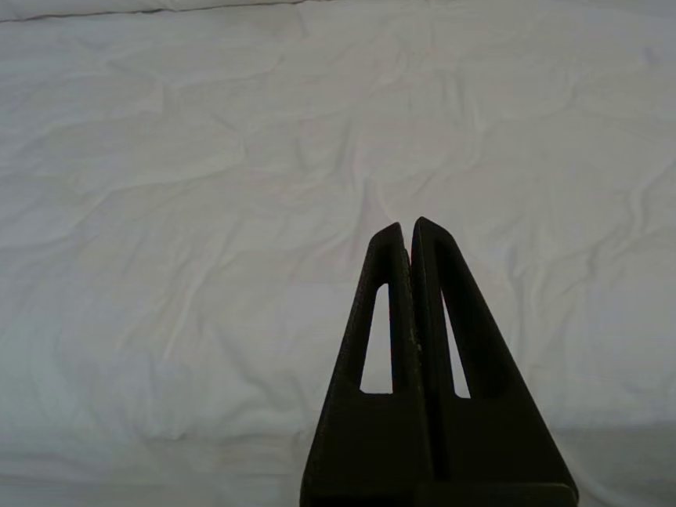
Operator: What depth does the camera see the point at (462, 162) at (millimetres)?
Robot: 602 mm
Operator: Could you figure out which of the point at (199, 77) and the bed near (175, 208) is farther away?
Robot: the point at (199, 77)
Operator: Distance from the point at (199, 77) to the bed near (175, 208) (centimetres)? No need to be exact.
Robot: 35 cm
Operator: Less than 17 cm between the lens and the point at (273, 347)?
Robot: no
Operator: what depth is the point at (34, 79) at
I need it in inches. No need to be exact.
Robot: 33 in
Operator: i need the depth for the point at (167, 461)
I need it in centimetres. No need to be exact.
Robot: 41 cm
